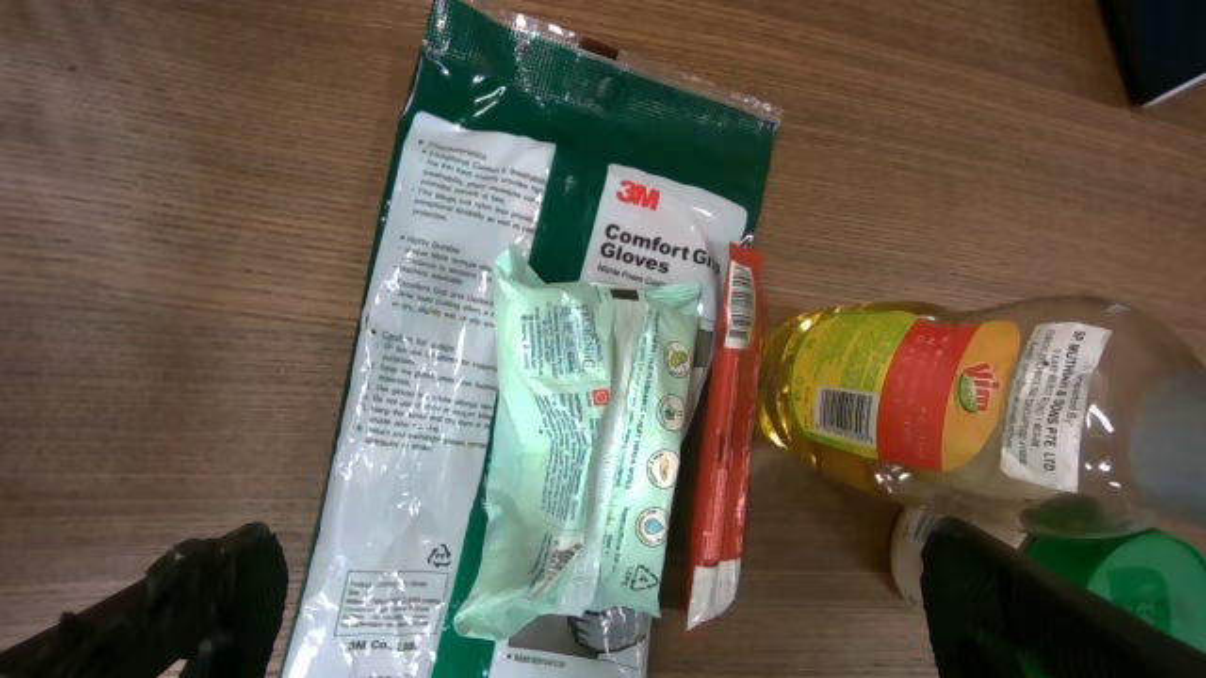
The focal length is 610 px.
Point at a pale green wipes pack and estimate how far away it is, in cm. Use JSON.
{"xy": [596, 341], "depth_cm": 19.4}
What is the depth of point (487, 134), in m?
0.215
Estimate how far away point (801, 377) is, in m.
0.217
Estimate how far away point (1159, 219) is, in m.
0.306
